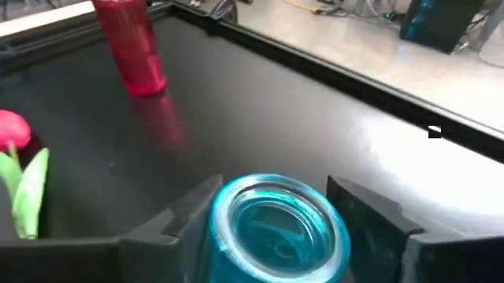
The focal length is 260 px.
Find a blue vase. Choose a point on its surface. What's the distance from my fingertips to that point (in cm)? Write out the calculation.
Where the fingertips would meet: at (281, 186), depth ≈ 10.9 cm
Blue vase: at (279, 239), depth ≈ 8.9 cm
Forward = object depth - fingertip depth = 8.9 - 10.9 = -2.0 cm
Right of the fingertips ≈ -0.3 cm
Down from the fingertips ≈ 1.5 cm
Distance = sqrt(forward^2 + right^2 + down^2) = sqrt((-2.0)^2 + (-0.3)^2 + 1.5^2) = 2.5 cm
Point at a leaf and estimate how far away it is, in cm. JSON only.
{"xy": [27, 203], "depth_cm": 20.8}
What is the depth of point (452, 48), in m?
2.303
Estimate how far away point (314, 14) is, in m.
2.867
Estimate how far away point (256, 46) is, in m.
0.436
